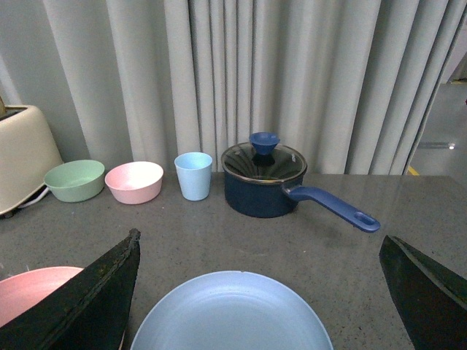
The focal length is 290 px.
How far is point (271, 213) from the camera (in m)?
0.55
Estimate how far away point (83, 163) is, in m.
0.67
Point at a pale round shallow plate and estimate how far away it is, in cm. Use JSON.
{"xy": [226, 310], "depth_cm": 37.8}
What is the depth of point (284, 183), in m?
0.52
